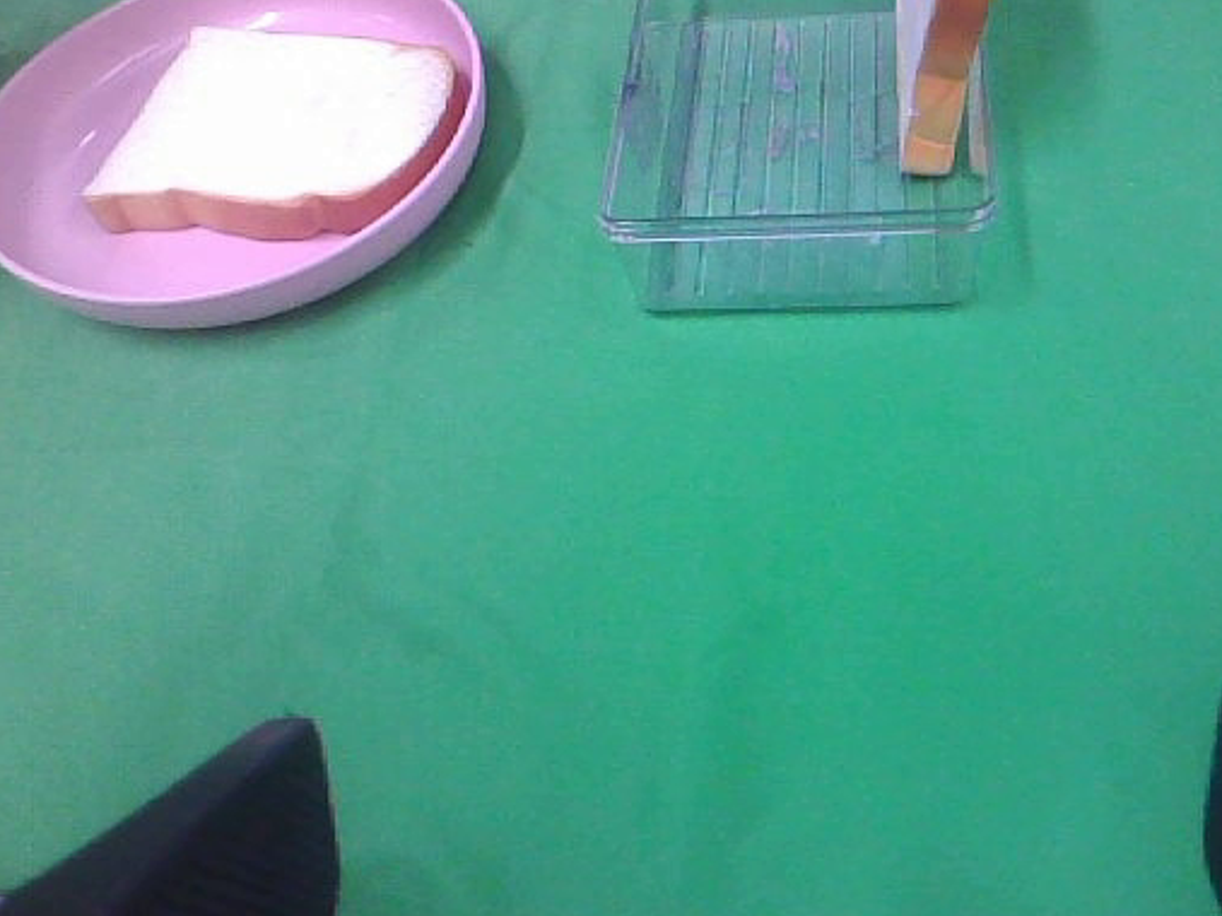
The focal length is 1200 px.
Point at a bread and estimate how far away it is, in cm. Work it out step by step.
Position in the image: (268, 138)
Edge pixels: (132, 127), (447, 143)
Span in pixels = sqrt((447 - 132)**2 + (143 - 127)**2) = 315 px
Physical span ~ 12.4 cm
Distance = focal length * physical span / span in pixels = 1200 * 12.4 / 315 = 47.2 cm
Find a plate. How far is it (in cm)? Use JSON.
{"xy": [49, 128], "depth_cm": 50.6}
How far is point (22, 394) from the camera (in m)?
0.438
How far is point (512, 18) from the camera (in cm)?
53.8
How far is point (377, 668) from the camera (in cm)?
36.2
